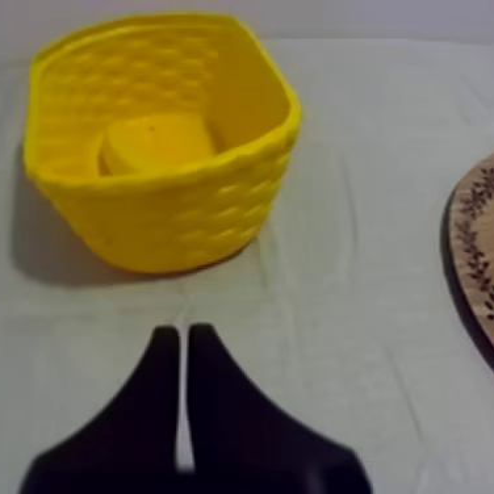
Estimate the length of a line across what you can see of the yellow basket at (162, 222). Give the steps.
Physical span ~ 18.7 cm
Edge pixels: (25, 143), (293, 143)
Apparent span = 293 - 25 = 268 px
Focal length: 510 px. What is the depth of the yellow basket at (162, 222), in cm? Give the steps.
Distance from the camera = focal length * physical span / apparent span = 510 * 18.7 / 268 = 35.6 cm
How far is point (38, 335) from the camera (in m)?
0.37
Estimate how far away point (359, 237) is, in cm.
40.8
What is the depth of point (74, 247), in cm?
43.0
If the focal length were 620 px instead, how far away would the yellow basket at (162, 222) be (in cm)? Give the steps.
Distance from the camera = focal length * physical span / apparent span = 620 * 18.7 / 268 = 43.3 cm
